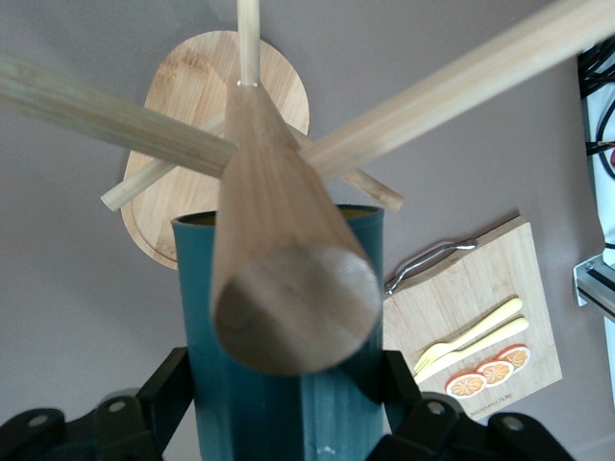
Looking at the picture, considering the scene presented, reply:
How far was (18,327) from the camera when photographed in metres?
0.370

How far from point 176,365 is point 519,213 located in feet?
1.353

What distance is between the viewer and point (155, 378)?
0.416 feet

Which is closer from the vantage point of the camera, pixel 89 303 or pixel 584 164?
pixel 89 303

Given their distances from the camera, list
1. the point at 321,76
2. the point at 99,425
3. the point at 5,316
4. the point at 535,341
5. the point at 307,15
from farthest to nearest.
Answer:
the point at 535,341, the point at 5,316, the point at 321,76, the point at 307,15, the point at 99,425

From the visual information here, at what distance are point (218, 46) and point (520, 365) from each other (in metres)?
0.557

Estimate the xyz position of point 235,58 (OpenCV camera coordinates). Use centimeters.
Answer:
(-5.7, -13.6, 28.5)

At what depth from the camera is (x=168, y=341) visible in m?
0.414

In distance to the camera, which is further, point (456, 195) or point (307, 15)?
point (456, 195)

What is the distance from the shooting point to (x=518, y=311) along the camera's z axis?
0.476 metres

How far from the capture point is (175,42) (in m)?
0.281

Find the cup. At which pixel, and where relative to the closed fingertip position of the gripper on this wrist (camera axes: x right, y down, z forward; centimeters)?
(280, 404), offset (0.2, -1.4, -5.8)

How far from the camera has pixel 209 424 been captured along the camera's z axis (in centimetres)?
12.1

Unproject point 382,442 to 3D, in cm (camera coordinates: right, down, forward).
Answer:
(1.7, 4.9, 8.7)

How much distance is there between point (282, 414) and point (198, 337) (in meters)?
0.035

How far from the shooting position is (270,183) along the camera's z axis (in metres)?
0.070

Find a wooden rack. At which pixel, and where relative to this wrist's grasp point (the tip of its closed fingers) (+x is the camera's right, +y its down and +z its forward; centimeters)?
(280, 279), offset (0.6, -5.6, -11.3)

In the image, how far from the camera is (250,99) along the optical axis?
150 mm

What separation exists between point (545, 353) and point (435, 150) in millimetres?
376
